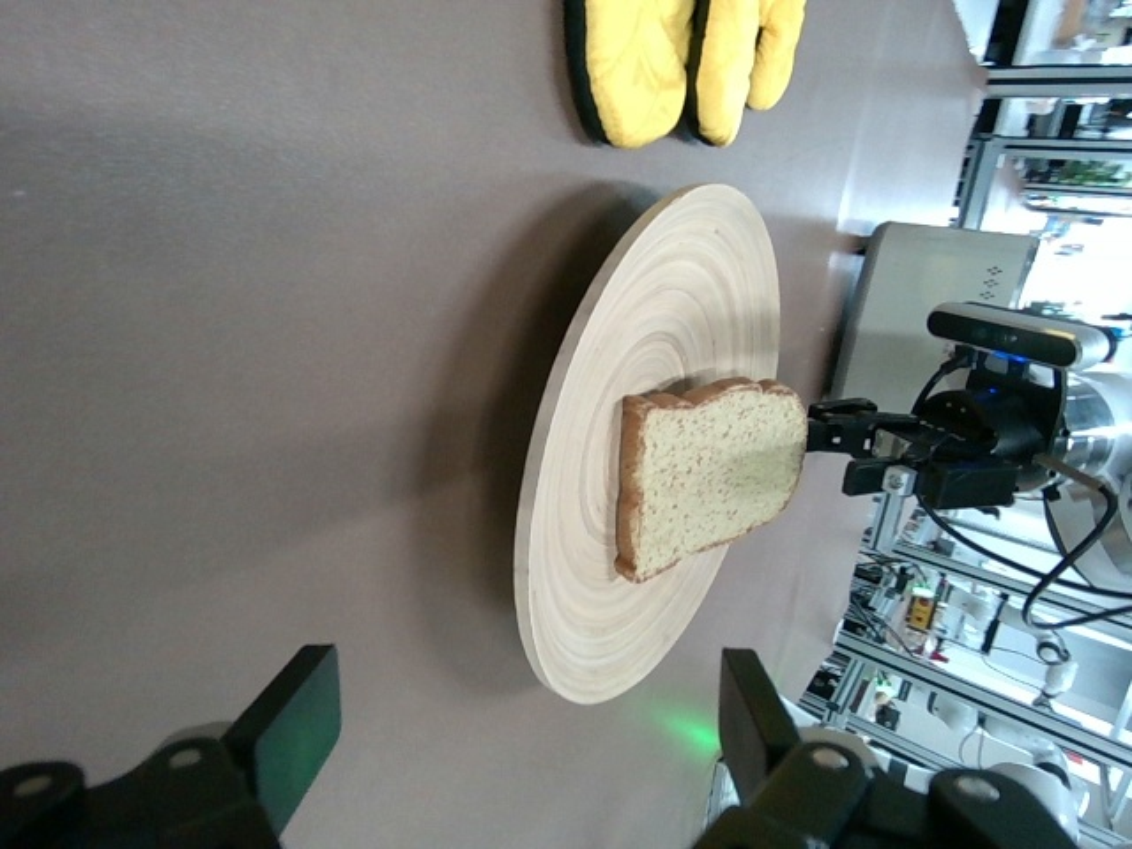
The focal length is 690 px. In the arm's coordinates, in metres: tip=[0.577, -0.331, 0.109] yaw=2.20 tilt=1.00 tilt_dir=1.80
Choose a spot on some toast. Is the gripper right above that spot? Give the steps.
Toast: at (706, 469)
Going straight down, the gripper lands at: (245, 539)
Gap right in the picture ≈ 0.279 m
Gap up in the picture ≈ -0.083 m (as if seen from straight overhead; perspective puts the point's pixel above the landing spot)
Picture right, in the arm's axes = (cos(yaw), sin(yaw)) = (cos(2.20), sin(2.20)) = (-0.589, 0.808)
Picture up, in the arm's axes = (-sin(yaw), cos(yaw)) = (-0.808, -0.589)
Move = gap right × picture right + gap up × picture up = 0.279 × (-0.589, 0.808) + (-0.083) × (-0.808, -0.589) = (-0.097, 0.274) m
Target = tip + move = (0.577, -0.331) + (-0.097, 0.274) = (0.480, -0.057) m
Distance to move = √((-0.097)² + 0.274²) = 0.291 m
Lined up (within 0.02 m)? 0.291 ≥ 0.02, so no
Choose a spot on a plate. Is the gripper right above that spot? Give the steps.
Plate: at (655, 321)
Going straight down, the gripper lands at: (245, 539)
Gap right in the picture ≈ 0.245 m
Gap up in the picture ≈ 0.021 m
Picture right, in the arm's axes = (cos(yaw), sin(yaw)) = (cos(2.20), sin(2.20)) = (-0.589, 0.808)
Picture up, in the arm's axes = (-sin(yaw), cos(yaw)) = (-0.808, -0.589)
Move = gap right × picture right + gap up × picture up = 0.245 × (-0.589, 0.808) + 0.021 × (-0.808, -0.589) = (-0.161, 0.186) m
Target = tip + move = (0.577, -0.331) + (-0.161, 0.186) = (0.416, -0.145) m
Distance to move = √((-0.161)² + 0.186²) = 0.246 m
Lined up (within 0.02 m)? 0.246 ≥ 0.02, so no
